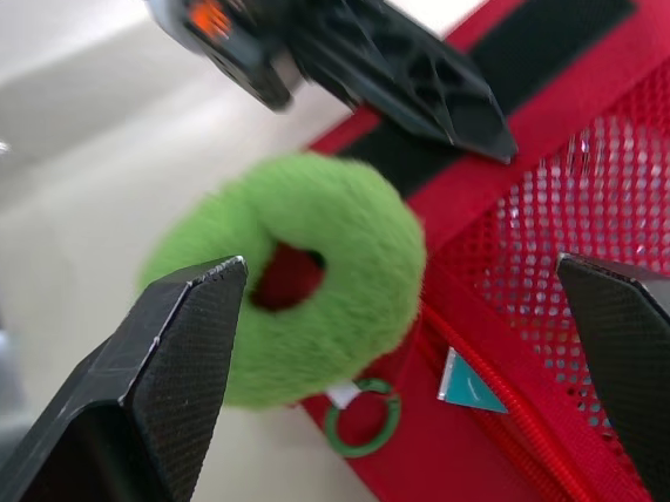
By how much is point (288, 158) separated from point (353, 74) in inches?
1.29

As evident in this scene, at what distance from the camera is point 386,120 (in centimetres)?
14.3

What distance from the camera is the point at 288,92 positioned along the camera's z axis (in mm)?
159

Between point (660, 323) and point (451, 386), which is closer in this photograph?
point (660, 323)

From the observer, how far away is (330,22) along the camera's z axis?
130 mm

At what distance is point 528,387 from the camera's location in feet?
0.45

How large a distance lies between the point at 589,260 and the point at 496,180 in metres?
0.06

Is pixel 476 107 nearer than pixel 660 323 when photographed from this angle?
No

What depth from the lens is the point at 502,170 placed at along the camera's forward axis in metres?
0.14

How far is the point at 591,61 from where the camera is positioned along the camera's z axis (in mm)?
139

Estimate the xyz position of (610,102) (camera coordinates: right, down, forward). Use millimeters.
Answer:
(88, -47, 139)

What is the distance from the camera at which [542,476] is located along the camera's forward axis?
0.14 metres

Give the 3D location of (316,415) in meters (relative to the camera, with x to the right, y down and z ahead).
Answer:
(-0.006, 0.053, 0.147)

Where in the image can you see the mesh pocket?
(609, 199)

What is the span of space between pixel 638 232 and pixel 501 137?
0.06m

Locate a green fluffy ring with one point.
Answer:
(329, 248)

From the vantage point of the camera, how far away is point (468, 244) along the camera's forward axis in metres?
0.14

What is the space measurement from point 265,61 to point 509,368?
0.12 metres
